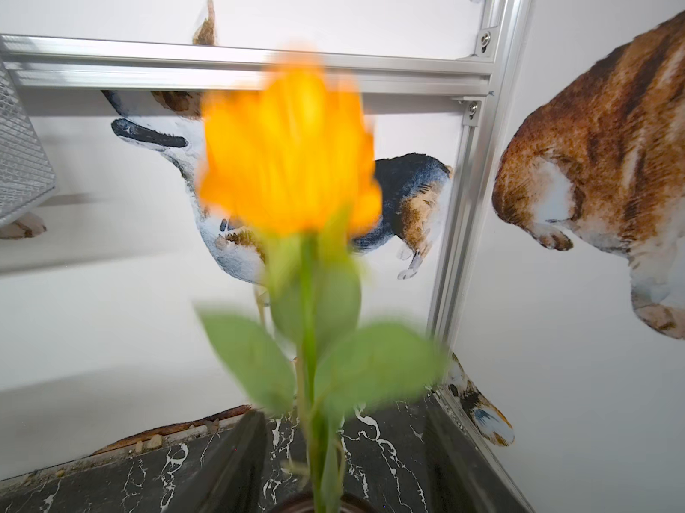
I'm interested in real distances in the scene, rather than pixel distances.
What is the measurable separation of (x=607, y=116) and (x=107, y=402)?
62.1 centimetres

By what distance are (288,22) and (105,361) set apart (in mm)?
416

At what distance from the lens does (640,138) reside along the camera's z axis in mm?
222

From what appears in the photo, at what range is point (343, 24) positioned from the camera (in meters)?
0.285

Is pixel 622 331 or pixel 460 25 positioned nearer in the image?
pixel 622 331

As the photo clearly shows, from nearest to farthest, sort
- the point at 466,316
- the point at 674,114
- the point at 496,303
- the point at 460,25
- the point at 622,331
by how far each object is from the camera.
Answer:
the point at 674,114
the point at 622,331
the point at 460,25
the point at 496,303
the point at 466,316

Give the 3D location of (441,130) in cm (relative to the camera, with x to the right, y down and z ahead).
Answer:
(12.1, -14.5, 35.3)

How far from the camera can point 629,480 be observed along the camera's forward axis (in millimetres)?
259

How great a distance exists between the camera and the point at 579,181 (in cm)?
26.7

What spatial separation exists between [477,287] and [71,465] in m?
0.595

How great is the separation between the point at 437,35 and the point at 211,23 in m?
0.225

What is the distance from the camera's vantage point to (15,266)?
290 millimetres

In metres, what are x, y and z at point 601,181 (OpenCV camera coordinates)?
(0.228, -0.062, 0.250)

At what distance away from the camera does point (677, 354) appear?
0.217 m

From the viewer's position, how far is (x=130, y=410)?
15.50 inches

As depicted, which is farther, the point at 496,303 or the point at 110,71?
the point at 496,303

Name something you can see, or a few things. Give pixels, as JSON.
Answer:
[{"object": "orange rose", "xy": [290, 156]}]

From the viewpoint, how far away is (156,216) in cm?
30.7
